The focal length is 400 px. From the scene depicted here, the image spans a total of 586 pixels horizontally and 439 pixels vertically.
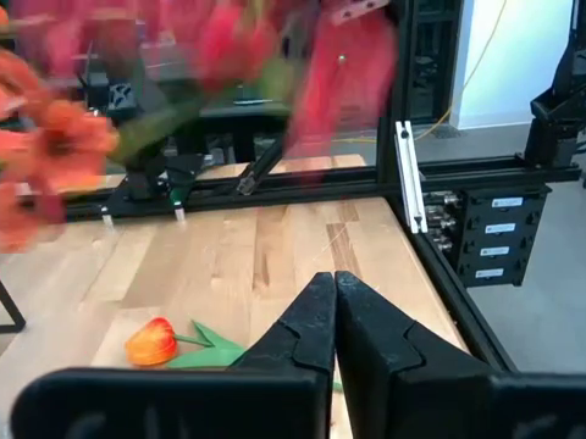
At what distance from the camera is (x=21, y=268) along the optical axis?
485 mm

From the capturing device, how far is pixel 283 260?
1.536 ft

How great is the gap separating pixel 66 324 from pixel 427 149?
2969 mm

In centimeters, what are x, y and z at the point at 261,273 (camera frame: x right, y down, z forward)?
(-3.6, 6.2, 44.9)

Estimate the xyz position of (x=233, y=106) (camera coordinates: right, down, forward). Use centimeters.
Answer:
(-12.7, -24.1, 84.4)

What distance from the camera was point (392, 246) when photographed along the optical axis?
0.482m

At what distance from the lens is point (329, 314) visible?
3.09 inches

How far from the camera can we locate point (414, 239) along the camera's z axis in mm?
492

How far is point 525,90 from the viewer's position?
3.176 metres

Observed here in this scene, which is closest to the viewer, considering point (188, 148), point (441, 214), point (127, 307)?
point (127, 307)

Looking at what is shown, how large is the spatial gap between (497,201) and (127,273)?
52.2 cm

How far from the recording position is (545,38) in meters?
2.987

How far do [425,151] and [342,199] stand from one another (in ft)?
8.480

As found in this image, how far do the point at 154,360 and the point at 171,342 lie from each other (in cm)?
2.0

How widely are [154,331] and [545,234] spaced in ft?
6.933

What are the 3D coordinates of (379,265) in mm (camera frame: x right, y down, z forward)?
(98, 52, 451)

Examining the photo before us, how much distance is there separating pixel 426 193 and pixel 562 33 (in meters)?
3.261

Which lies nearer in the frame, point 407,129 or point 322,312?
point 322,312

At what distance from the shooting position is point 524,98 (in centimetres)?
320.3

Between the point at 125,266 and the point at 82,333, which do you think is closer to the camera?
the point at 82,333

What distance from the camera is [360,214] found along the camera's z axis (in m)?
0.554

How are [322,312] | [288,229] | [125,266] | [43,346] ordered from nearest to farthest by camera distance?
[322,312], [43,346], [125,266], [288,229]

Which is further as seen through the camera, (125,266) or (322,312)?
(125,266)
